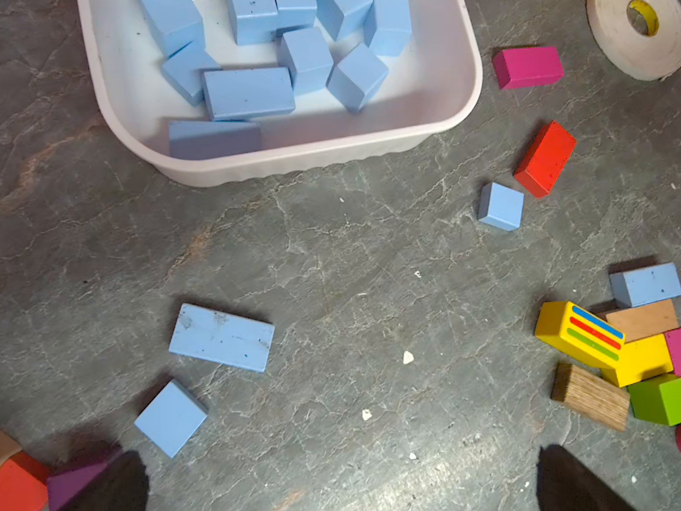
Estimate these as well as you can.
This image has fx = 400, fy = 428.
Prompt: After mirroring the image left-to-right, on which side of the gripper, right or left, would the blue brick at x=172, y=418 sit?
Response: right

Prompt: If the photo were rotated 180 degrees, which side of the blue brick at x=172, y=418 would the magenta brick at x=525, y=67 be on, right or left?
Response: left

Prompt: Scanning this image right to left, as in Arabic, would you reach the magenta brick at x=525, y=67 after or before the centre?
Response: before

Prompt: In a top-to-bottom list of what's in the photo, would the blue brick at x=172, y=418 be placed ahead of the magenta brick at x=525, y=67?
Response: no

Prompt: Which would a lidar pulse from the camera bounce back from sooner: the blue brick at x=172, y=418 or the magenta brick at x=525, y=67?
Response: the blue brick

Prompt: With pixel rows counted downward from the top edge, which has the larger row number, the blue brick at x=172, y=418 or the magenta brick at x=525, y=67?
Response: the blue brick

